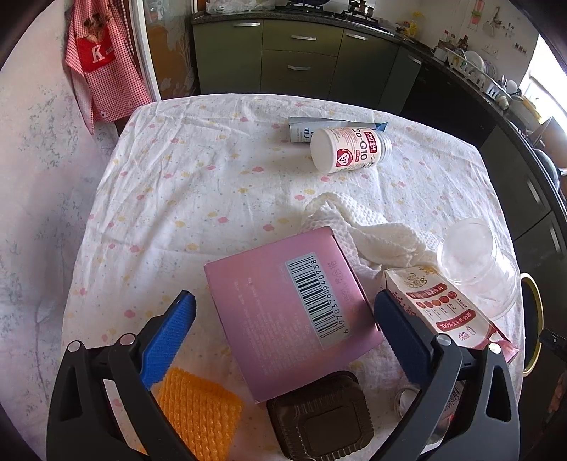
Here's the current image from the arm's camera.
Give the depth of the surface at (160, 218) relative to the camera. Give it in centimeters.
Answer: It's about 18.3cm away.
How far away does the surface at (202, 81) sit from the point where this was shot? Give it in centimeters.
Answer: It's about 108.5cm away.
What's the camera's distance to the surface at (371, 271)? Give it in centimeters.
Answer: Close to 15.5cm.
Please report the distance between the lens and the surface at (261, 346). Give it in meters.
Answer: About 0.095m from the camera.
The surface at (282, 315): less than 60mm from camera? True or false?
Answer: False
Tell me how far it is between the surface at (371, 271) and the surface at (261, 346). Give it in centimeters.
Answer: Straight line: 10.2cm.
